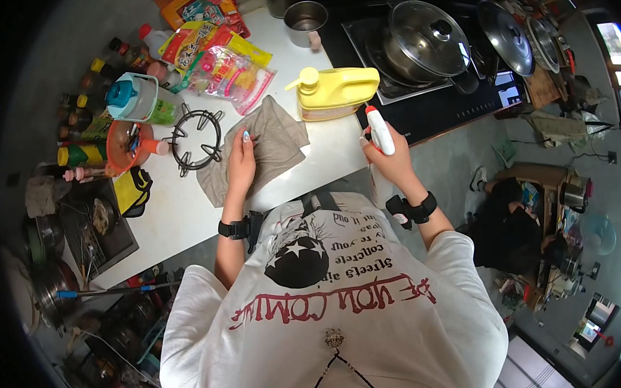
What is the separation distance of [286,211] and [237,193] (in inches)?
5.65

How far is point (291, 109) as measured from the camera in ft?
1.737

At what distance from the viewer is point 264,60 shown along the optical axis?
0.500m

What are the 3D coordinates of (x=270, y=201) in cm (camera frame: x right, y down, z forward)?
(-10.4, 2.0, 56.6)

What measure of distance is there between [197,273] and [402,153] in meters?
0.374

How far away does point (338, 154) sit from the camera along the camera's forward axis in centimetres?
53.7

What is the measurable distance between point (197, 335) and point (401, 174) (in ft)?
1.199

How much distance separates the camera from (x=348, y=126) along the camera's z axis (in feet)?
1.727

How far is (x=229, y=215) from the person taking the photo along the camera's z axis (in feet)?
1.298

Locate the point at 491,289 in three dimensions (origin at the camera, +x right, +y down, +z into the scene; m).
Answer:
(1.917, 1.031, 1.556)

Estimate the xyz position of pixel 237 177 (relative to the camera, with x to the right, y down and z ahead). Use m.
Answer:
(-0.140, -0.031, 0.401)

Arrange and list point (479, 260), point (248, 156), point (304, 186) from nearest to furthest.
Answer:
point (248, 156) → point (304, 186) → point (479, 260)

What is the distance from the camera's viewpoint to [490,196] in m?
1.181

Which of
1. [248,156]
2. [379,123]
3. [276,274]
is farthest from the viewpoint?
[248,156]

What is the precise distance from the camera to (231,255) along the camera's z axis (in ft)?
1.262

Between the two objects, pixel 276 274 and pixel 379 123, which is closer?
pixel 276 274

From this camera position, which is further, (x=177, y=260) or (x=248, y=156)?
(x=177, y=260)

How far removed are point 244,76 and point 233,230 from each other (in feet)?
1.247

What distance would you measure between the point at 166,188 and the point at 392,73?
73.1 centimetres

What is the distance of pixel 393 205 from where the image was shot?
40.3 centimetres

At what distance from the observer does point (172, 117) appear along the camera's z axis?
1.522 ft

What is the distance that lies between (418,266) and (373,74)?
313mm

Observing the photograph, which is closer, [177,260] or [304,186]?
[304,186]
